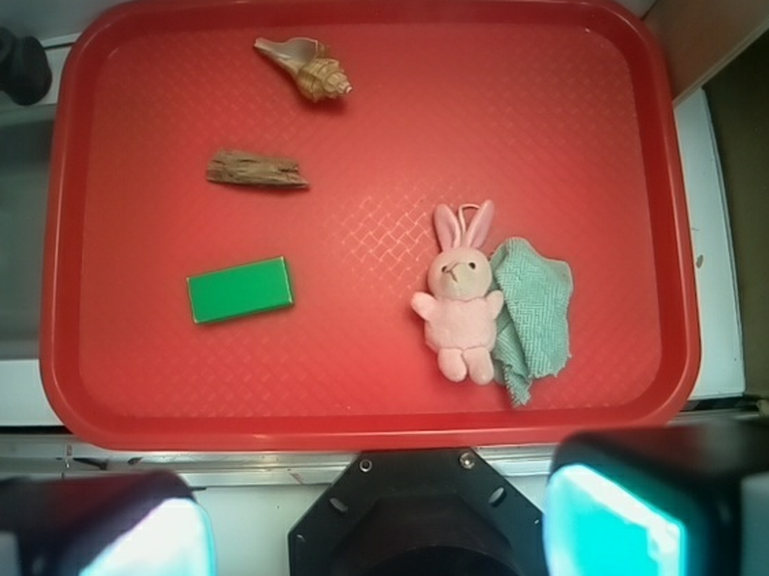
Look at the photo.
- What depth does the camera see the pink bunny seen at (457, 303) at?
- 25.1 centimetres
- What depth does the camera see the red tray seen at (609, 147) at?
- 29.5 centimetres
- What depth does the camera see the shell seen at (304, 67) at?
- 27.1 centimetres
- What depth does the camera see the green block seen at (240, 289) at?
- 27.2 centimetres
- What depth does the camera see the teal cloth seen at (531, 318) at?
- 25.1 centimetres
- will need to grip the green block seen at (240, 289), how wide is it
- 3.0 centimetres
